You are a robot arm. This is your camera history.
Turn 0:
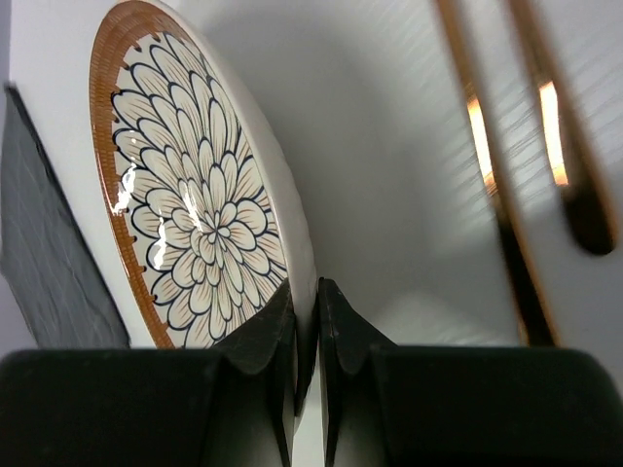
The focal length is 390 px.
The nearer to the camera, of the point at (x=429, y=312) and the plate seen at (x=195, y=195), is the point at (x=429, y=312).
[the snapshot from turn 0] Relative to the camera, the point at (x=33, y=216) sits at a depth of 0.537 m.
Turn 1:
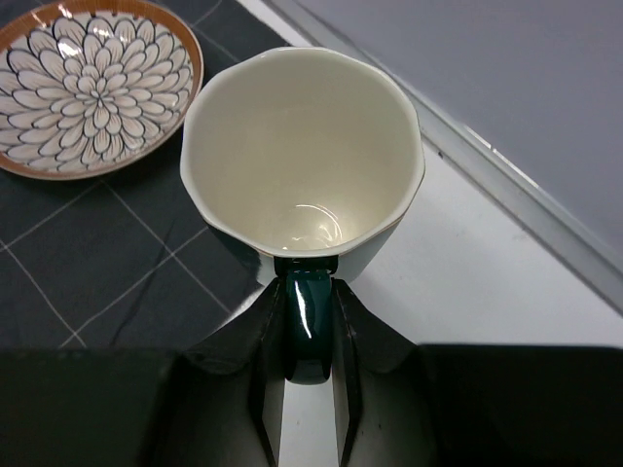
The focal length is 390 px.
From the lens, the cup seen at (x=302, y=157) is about 0.173 m away.
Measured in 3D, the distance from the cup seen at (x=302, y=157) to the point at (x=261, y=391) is 0.124 m.
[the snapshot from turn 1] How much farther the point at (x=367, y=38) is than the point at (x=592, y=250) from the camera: 0.072 m.
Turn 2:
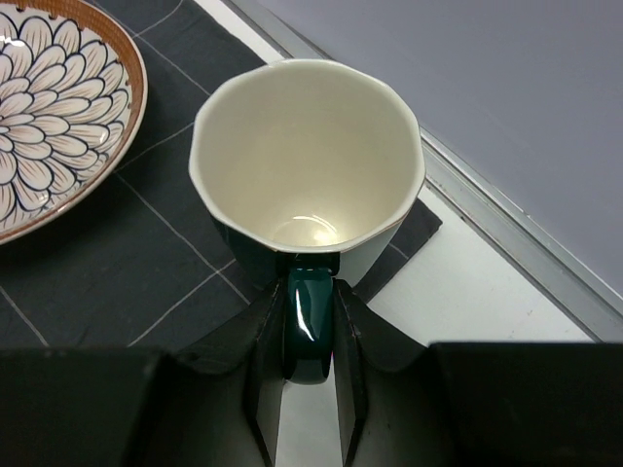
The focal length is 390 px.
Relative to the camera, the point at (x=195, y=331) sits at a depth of 0.206 m.
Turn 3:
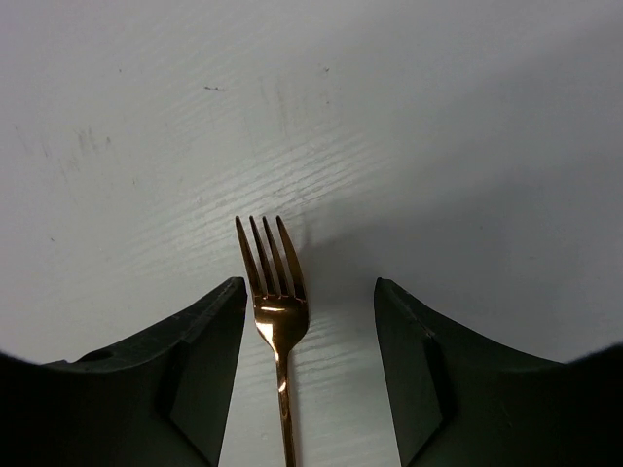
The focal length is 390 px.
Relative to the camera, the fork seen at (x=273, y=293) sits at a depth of 0.159 m.
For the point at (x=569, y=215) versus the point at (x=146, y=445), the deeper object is the point at (x=569, y=215).
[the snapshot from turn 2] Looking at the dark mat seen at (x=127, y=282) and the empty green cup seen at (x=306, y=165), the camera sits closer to the empty green cup.
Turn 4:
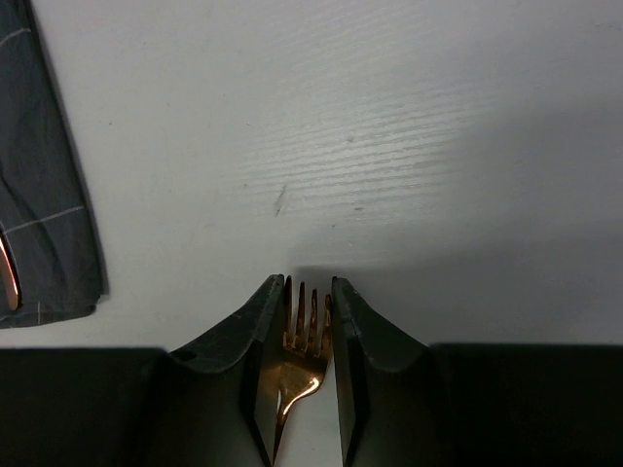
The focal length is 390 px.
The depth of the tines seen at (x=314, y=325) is 0.153 m.
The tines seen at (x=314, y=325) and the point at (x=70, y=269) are 0.135 m apart.
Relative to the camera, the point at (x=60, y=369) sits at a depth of 0.033 m.
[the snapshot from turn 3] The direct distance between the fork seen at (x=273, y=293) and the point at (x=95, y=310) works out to 0.092 m.
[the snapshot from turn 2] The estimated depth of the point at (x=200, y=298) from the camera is 0.214 m.
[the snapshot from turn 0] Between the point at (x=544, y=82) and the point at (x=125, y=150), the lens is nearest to the point at (x=544, y=82).
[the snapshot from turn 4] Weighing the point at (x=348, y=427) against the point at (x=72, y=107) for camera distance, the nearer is the point at (x=348, y=427).
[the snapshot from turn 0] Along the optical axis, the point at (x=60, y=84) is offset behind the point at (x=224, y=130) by 0.186 m.
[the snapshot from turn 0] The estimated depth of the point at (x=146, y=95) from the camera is 0.201 m.
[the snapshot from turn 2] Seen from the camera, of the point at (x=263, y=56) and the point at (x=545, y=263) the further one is the point at (x=263, y=56).
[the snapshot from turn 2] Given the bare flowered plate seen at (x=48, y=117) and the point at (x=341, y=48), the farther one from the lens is the point at (x=341, y=48).
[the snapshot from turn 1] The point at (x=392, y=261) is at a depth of 0.312 m.
